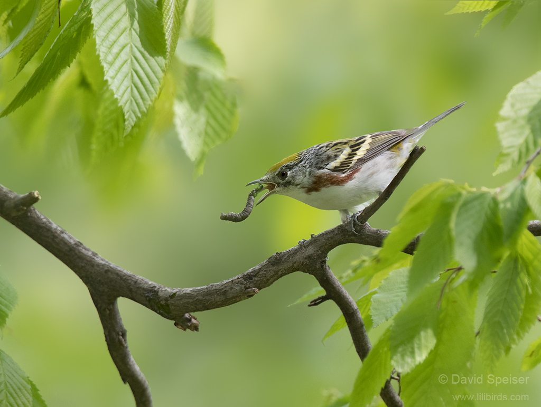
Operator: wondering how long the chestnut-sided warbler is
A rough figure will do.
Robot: about 118 mm
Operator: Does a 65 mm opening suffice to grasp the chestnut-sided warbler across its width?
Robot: yes
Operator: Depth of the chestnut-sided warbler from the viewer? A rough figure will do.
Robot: about 349 mm
